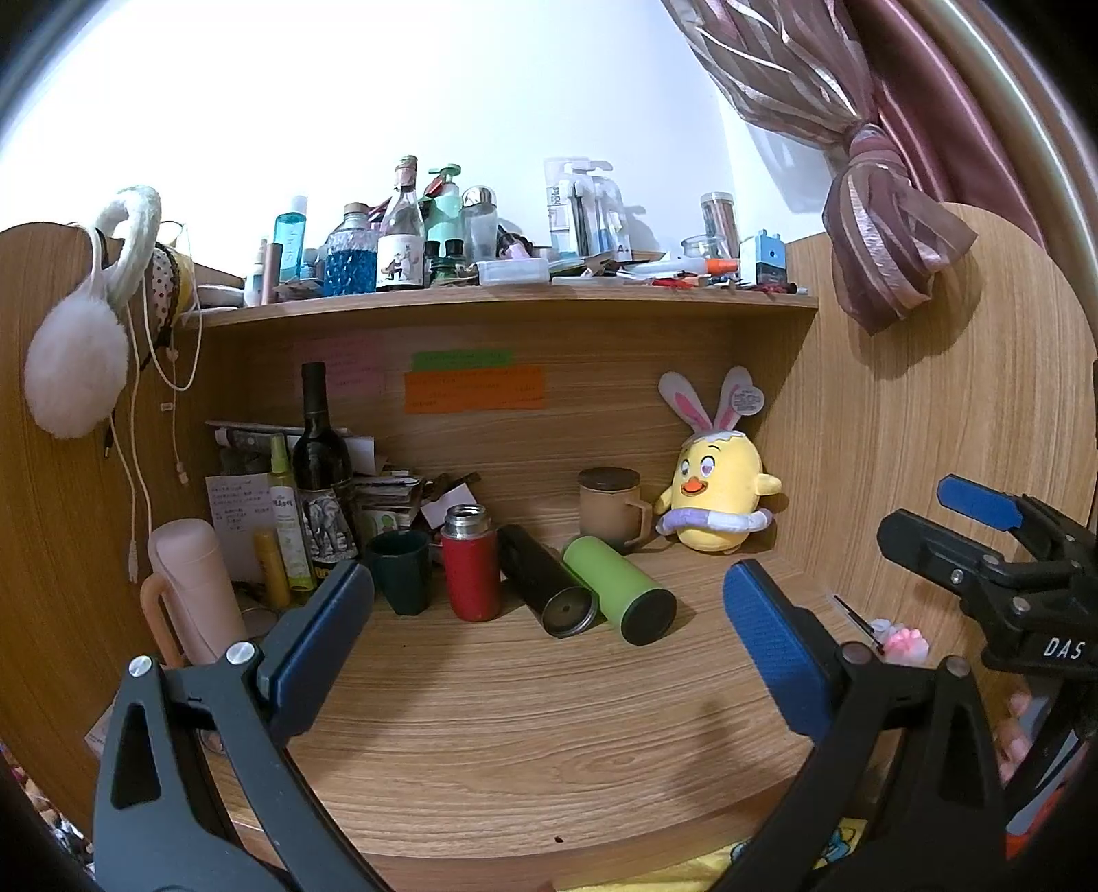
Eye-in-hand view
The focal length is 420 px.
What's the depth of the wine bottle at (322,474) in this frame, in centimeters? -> It's about 41.3 cm away.
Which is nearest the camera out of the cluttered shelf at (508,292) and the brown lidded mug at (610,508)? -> The cluttered shelf.
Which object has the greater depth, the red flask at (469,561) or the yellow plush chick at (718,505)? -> That's the yellow plush chick.
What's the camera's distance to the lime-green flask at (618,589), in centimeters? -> That's 41.3 cm.
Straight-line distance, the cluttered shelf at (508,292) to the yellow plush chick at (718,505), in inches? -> Roughly 15.2 in.
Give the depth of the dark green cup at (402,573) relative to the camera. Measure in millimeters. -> I'd estimate 433 mm.
